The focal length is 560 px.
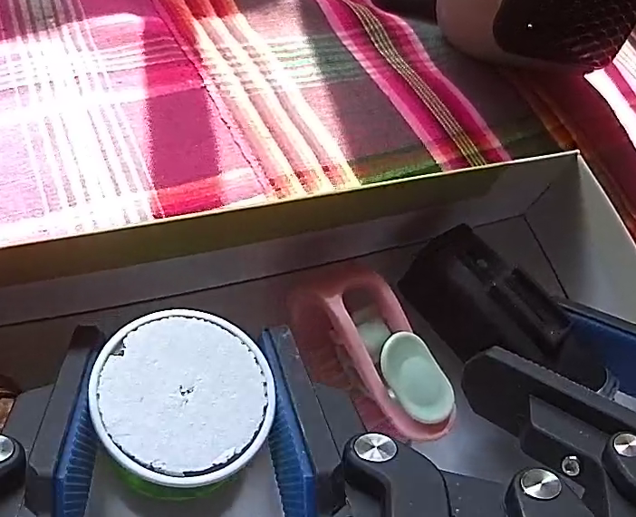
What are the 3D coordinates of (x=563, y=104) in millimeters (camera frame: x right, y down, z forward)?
(127, -71, 255)

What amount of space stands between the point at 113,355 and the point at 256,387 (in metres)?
0.027

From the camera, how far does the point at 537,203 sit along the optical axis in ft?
0.623

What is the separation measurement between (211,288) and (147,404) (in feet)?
0.168

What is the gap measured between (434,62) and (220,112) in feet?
0.362

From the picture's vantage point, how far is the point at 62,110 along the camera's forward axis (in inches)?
6.26

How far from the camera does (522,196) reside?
18.0 cm

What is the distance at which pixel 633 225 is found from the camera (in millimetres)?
225

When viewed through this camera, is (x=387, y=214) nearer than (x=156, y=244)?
No

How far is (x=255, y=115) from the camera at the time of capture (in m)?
0.183

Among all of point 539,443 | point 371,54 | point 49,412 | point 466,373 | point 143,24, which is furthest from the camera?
point 371,54

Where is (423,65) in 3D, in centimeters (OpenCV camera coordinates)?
(4.9, -8.2, 23.4)

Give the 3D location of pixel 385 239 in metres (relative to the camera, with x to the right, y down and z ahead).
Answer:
(0.019, -0.005, 0.157)

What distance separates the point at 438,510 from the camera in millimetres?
72

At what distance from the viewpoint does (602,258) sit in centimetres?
16.9

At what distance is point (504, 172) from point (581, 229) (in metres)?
0.042

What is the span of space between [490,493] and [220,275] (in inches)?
3.28

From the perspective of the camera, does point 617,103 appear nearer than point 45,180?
No

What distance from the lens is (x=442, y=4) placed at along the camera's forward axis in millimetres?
228

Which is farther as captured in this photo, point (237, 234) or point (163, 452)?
point (237, 234)

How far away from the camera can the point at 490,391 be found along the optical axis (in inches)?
5.19

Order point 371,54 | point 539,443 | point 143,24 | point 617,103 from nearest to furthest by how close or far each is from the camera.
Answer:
point 539,443, point 143,24, point 371,54, point 617,103
